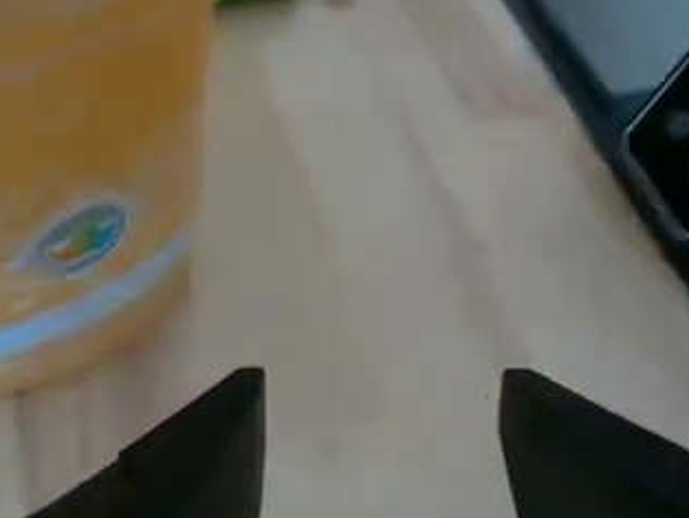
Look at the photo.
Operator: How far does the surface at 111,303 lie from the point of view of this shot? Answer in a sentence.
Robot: The camera is separated from the surface at 111,303 by 15.0 cm.
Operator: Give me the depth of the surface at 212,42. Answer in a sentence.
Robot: From the viewpoint of this photo, the surface at 212,42 is 24.2 cm away.
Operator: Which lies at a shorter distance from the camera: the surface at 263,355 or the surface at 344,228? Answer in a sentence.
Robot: Of the surface at 263,355 and the surface at 344,228, the one in front from the camera's view is the surface at 263,355.
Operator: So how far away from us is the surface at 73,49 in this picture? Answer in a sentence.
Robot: The estimated depth of the surface at 73,49 from the camera is 9.5 cm.
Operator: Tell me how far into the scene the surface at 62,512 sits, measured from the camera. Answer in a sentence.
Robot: Looking through the camera, the surface at 62,512 is about 6.2 cm away.
